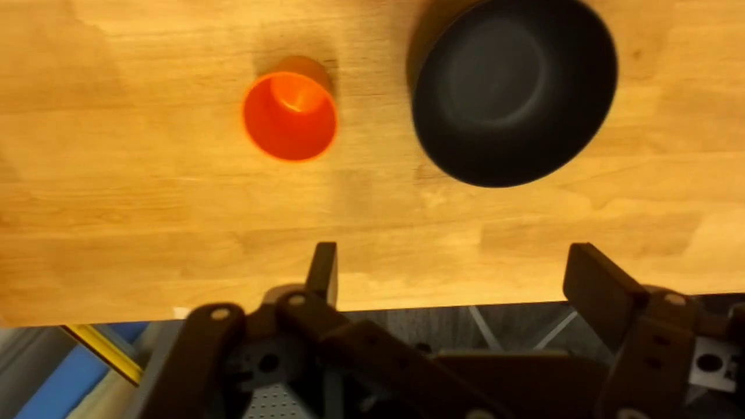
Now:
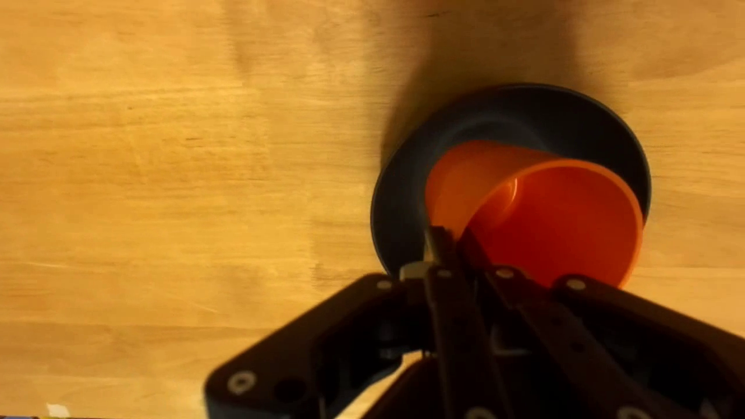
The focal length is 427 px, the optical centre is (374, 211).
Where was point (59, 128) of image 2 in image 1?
[220, 55]
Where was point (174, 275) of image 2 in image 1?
[299, 182]
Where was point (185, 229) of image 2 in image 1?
hidden
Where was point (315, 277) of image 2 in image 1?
[416, 177]
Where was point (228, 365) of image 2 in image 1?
on the gripper
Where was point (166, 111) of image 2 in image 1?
[313, 37]
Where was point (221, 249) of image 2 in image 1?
[342, 157]
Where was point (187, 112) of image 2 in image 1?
[330, 37]
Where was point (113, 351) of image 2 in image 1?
[237, 254]
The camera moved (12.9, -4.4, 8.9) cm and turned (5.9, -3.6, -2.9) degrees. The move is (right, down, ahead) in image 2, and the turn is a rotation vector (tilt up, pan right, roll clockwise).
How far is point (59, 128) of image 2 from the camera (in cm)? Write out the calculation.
Match in image 1: (220, 55)
Lens distortion: small
Without the rotation = (220, 55) rotated by (-5.9, 3.6, 2.9) degrees = (261, 99)
Disparity in x = 261 − 59 = 202 px
Pixels from centre = 261 − 374 = -113 px
Depth = (focal length × move right − pixels from centre × move ahead) ÷ disparity = (427 × 12.9 − (-113) × 8.9) ÷ 202 = (5508.3 − (-1005.7)) ÷ 202 = 6514 ÷ 202 = 32.2 cm
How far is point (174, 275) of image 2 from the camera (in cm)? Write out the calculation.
Match in image 1: (299, 182)
Lens distortion: small
Without the rotation = (299, 182) rotated by (-5.9, 3.6, 2.9) degrees = (327, 223)
Disparity in x = 327 − 174 = 153 px
Pixels from centre = 327 − 374 = -47 px
Depth = (focal length × move right − pixels from centre × move ahead) ÷ disparity = (427 × 12.9 − (-47) × 8.9) ÷ 153 = (5508.3 − (-418.3)) ÷ 153 = 5926.6 ÷ 153 = 38.7 cm
